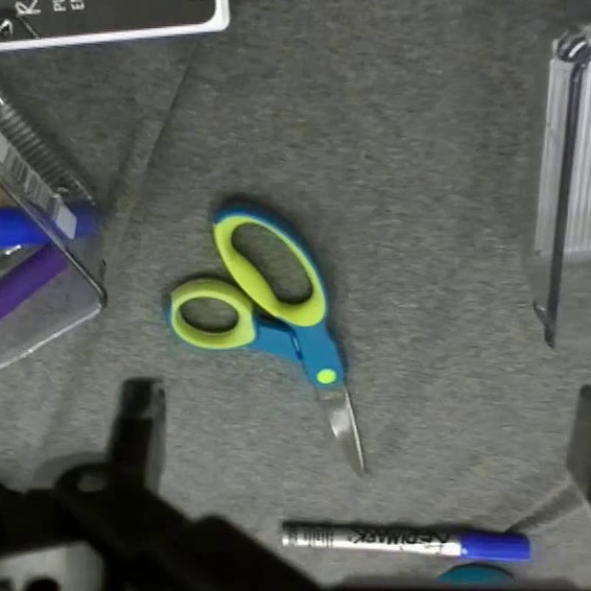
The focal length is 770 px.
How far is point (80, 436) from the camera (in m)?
0.467
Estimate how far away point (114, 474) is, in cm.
11.7
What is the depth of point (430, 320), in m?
0.410
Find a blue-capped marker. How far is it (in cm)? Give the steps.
Location: (400, 542)
Edge pixels: (280, 529), (530, 549)
Size in pixels = √((530 - 280)² + (549 - 529)²) = 251 px
Actual size ≈ 16.9 cm
Depth = focal length × actual size / size in pixels = 770 × 16.9 / 251 = 51.8 cm
